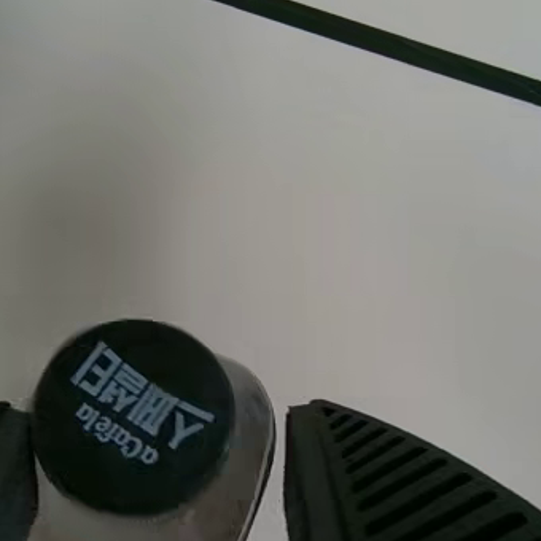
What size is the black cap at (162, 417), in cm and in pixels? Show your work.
True size: about 3.7 cm
Endpoints: (34, 417), (233, 417)
Size in pixels = 233 - 34 = 199 px
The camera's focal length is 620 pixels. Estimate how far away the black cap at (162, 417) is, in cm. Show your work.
Distance = focal length * true size / size in pixels = 620 * 3.7 / 199 = 11.5 cm
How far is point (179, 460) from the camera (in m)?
0.12
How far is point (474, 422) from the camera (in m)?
0.29
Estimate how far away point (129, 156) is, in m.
0.32
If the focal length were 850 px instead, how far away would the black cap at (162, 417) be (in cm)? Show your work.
Distance = focal length * true size / size in pixels = 850 * 3.7 / 199 = 15.8 cm
